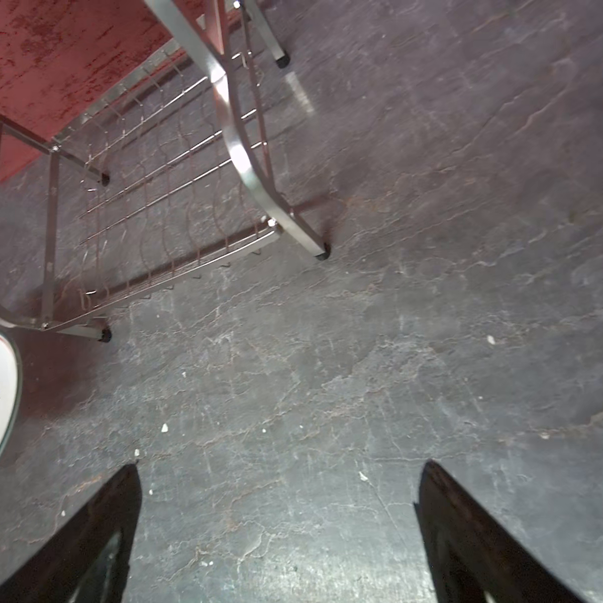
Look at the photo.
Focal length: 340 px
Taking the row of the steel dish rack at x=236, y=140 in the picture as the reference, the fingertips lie below it.
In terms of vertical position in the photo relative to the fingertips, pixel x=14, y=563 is further down.
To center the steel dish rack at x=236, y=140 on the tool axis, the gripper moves 1.0 inches left and 2.9 inches up.
